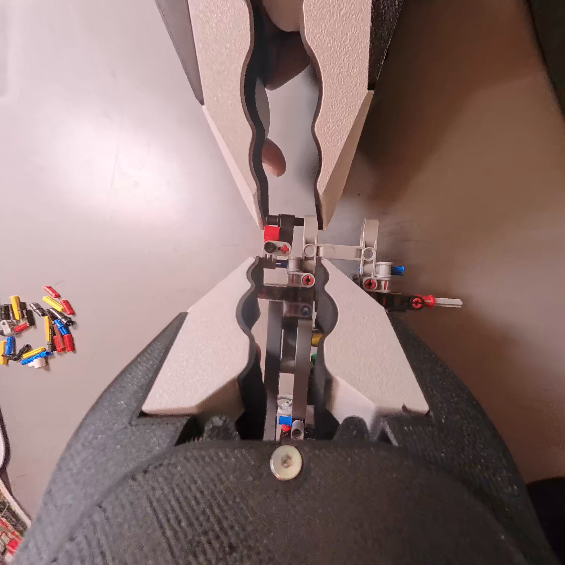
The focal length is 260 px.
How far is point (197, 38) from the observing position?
107 millimetres

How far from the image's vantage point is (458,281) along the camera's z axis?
0.168 m

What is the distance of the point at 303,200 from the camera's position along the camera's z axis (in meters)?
0.192

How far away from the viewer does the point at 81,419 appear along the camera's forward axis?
0.794ft

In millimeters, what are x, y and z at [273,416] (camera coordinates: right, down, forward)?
(-4, 72, 139)

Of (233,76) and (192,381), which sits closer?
(192,381)

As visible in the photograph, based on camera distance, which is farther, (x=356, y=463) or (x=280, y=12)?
(x=280, y=12)

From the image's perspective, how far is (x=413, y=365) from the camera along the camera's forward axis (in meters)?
0.073

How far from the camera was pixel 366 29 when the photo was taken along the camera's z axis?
97mm

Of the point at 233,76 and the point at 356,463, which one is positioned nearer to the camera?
the point at 356,463

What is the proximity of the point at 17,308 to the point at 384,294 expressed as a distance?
0.325 m

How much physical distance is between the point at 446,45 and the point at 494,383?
221mm

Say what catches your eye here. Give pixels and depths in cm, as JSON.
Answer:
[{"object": "grey table", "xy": [112, 142], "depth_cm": 23.0}]

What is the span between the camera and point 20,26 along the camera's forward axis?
25.2 centimetres

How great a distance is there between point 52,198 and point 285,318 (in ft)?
0.844

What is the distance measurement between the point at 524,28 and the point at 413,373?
22.9cm

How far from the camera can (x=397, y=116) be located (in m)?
0.175

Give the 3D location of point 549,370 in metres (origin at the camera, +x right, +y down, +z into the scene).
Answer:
(0.165, 0.054, 0.156)
